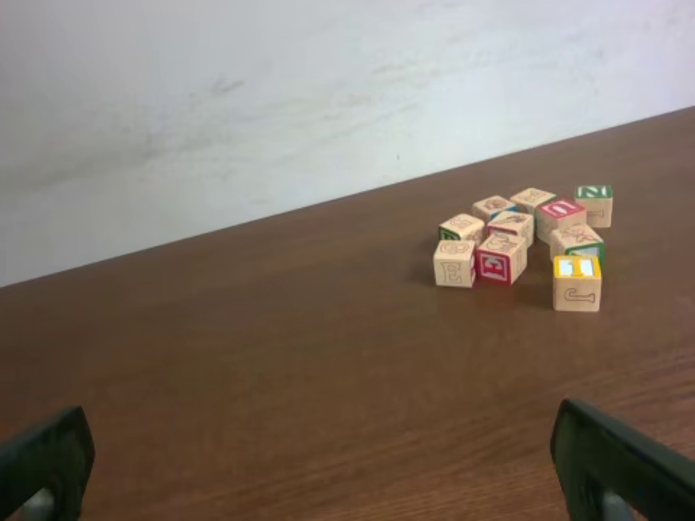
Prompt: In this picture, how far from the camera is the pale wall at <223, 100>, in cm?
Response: About 54.5 cm from the camera.

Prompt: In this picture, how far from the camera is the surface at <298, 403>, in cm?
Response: About 33.1 cm from the camera.

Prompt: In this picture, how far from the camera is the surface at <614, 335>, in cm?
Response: About 32.9 cm from the camera.

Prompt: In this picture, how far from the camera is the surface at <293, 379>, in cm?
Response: About 35.2 cm from the camera.

